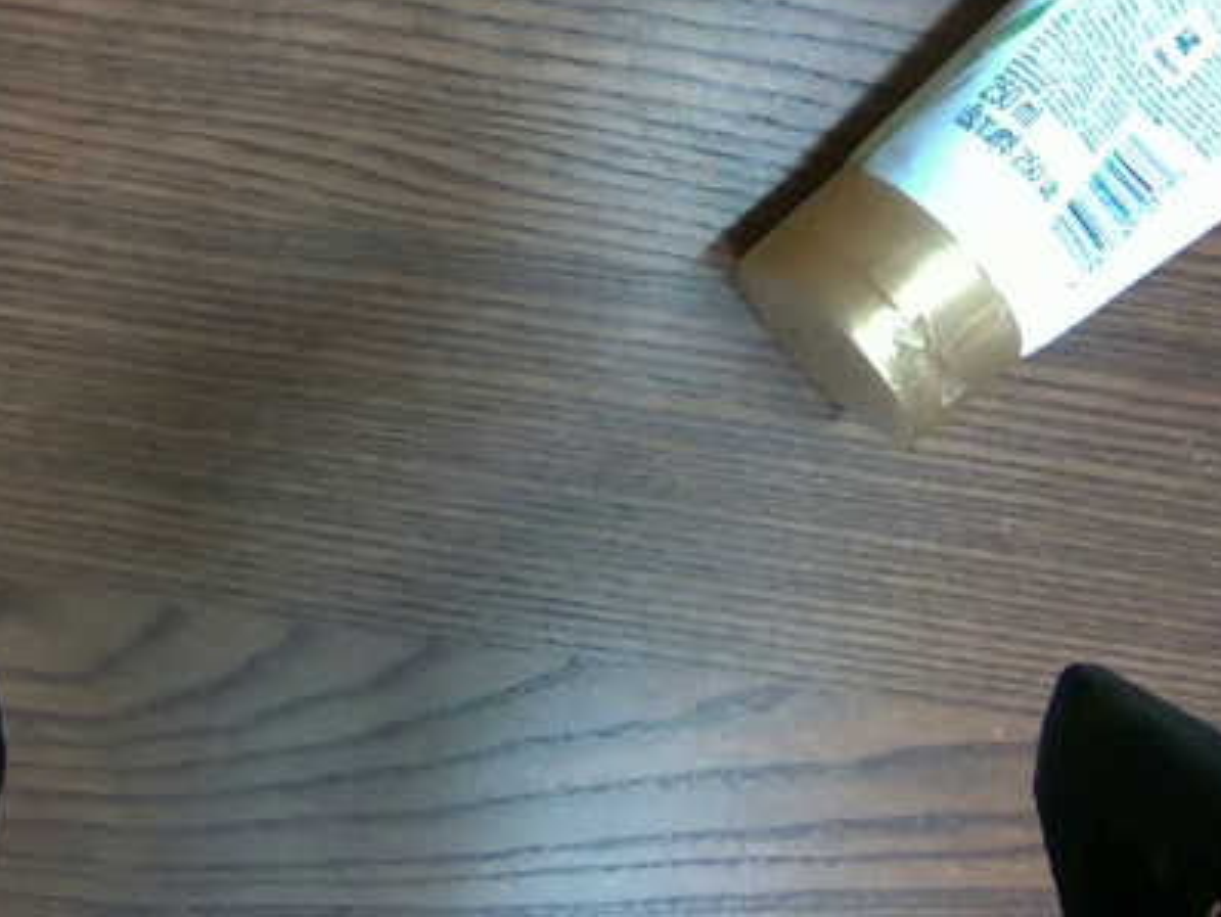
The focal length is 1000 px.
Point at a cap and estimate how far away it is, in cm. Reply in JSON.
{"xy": [872, 292], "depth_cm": 17.2}
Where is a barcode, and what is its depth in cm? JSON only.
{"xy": [1109, 210], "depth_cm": 17.0}
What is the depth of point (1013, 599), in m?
0.227
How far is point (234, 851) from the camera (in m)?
0.243
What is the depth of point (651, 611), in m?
0.229
